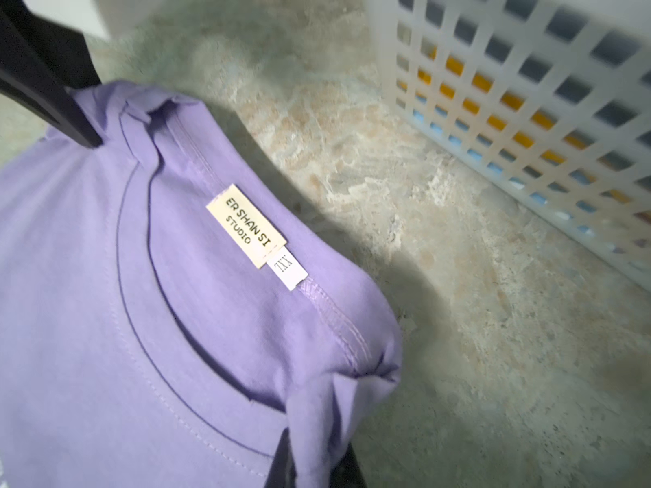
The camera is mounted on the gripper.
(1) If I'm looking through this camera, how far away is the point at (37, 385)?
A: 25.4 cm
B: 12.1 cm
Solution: B: 12.1 cm
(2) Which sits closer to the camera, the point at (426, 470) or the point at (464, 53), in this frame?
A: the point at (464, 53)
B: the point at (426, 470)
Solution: A: the point at (464, 53)
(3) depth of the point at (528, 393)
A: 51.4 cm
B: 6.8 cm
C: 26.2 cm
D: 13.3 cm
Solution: D: 13.3 cm
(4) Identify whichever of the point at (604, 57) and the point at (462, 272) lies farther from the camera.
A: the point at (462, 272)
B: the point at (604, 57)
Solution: A: the point at (462, 272)
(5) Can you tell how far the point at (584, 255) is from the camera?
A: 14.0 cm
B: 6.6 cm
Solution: A: 14.0 cm
